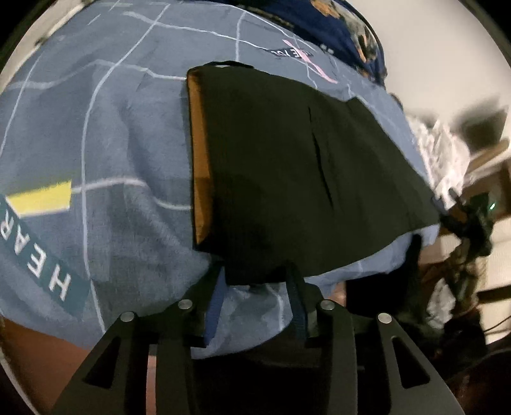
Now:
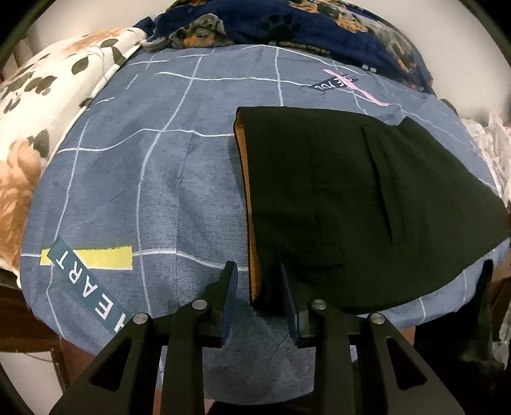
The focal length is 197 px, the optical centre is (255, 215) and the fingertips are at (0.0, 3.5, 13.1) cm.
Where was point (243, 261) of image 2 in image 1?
[186, 199]
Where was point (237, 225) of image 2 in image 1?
[181, 162]
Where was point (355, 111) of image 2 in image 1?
[305, 82]
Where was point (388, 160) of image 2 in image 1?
[332, 132]
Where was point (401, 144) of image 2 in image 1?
[345, 120]
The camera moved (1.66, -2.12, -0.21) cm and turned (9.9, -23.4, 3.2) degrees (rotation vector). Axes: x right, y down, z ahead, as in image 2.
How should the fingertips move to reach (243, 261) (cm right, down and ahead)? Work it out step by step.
Match in image 1: (186, 199)
Lens distortion: small
Without the rotation = (186, 199) rotated by (-9.9, 23.4, -3.2) degrees = (269, 235)
Shift in x = 269 - 243 = 26 px
Pixels from centre = 269 - 255 = 14 px
Depth = (focal length * move right - pixels from centre * move ahead) / shift = (197 * 1.66 - 14 * (-0.21)) / 26 = (327.02 - (-2.94)) / 26 = 329.96 / 26 = 12.7 cm
Right of the camera = (x - centre x) * depth / focal length = (243 - 255) * 12.7 / 197 = -0.8 cm
Down from the camera = (y - centre y) * depth / focal length = (261 - 215) * 12.7 / 197 = 3.0 cm
From the fingertips = (right, down, depth) - fingertips = (-0.8, 3.0, 12.7) - (0.0, 3.5, 13.1) = (-0.8, -0.5, -0.4) cm
Between the fingers? yes
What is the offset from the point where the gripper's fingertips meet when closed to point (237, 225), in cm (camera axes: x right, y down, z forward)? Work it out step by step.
Match in image 1: (181, 162)
Lens distortion: too large to triangulate
Depth ~ 14.6 cm
Right of the camera = (x - centre x) * depth / focal length = (237 - 255) * 14.6 / 197 = -1.3 cm
Down from the camera = (y - centre y) * depth / focal length = (225 - 215) * 14.6 / 197 = 0.7 cm
From the fingertips = (right, down, depth) - fingertips = (-1.3, 0.7, 14.6) - (0.0, 3.5, 13.1) = (-1.3, -2.8, 1.5) cm
Between the fingers? no
